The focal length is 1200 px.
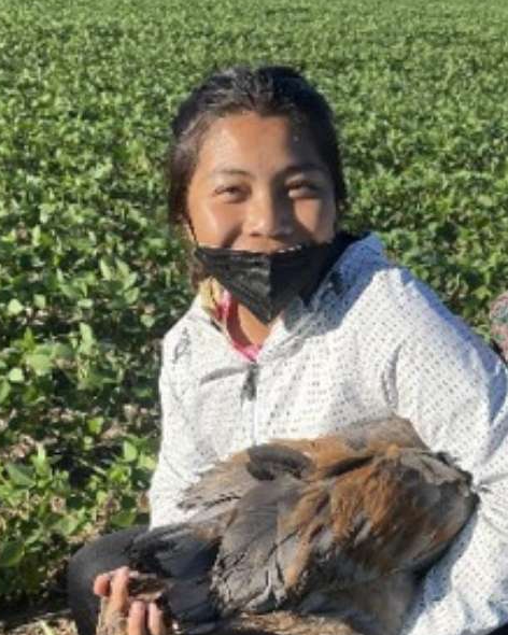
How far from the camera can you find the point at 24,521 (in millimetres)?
2931

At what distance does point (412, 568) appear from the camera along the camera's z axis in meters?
1.80

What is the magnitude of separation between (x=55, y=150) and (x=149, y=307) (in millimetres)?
4041

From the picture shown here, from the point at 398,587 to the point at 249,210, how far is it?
626 millimetres

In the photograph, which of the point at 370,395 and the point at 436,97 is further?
the point at 436,97

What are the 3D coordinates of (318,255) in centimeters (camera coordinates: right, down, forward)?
(10, -10, 188)

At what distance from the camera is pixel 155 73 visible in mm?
14199

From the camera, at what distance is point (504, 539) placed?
5.70 feet

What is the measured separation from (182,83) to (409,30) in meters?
11.4

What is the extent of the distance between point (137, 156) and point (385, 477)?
668cm

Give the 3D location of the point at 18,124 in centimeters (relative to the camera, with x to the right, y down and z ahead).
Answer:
(-182, -149, 936)

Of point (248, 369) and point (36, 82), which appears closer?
point (248, 369)

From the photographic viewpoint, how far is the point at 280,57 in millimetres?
18266

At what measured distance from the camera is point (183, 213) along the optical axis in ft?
6.72

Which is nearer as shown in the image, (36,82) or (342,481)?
(342,481)

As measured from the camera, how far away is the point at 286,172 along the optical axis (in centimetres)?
189

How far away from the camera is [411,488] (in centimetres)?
176

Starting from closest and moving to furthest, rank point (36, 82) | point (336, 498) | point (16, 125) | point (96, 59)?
point (336, 498) < point (16, 125) < point (36, 82) < point (96, 59)

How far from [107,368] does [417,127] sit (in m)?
7.39

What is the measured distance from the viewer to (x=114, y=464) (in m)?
3.13

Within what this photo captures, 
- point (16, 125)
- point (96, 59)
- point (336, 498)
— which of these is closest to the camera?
point (336, 498)

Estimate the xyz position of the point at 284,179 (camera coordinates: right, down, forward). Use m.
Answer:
(0.05, -0.22, 1.89)

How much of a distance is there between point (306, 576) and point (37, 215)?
463 centimetres
